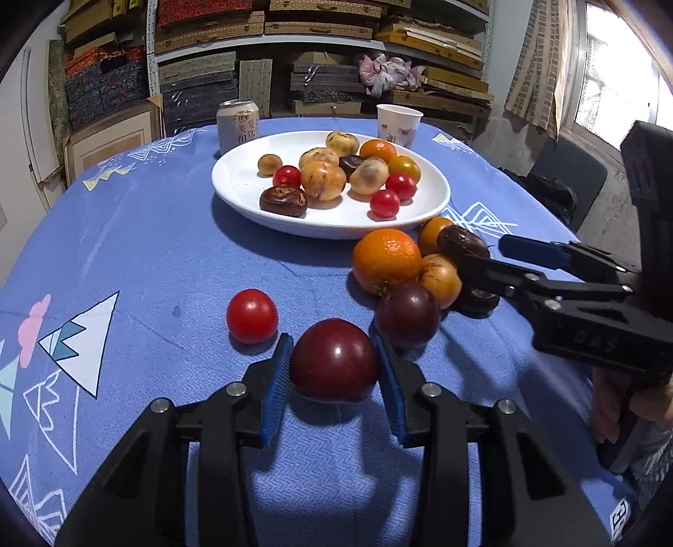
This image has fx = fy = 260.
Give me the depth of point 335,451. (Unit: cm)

Roughly 10.7 centimetres from the viewpoint.

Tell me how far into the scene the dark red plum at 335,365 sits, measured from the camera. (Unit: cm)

Roughly 9.6 centimetres.

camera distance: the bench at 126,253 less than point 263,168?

yes

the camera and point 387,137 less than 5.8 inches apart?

no

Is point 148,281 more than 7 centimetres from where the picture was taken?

yes

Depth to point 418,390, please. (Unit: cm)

Somewhere near 7.5 centimetres.

